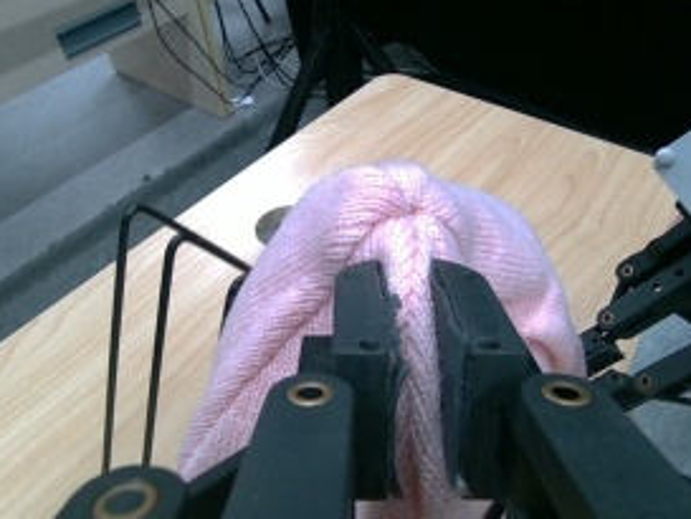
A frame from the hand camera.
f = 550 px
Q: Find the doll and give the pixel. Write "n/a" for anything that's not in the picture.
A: n/a
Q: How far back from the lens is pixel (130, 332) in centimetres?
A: Roughly 38.4 centimeters from the viewpoint.
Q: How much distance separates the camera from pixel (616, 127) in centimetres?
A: Roughly 131.7 centimeters from the viewpoint.
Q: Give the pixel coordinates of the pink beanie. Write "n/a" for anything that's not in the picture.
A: (320, 277)
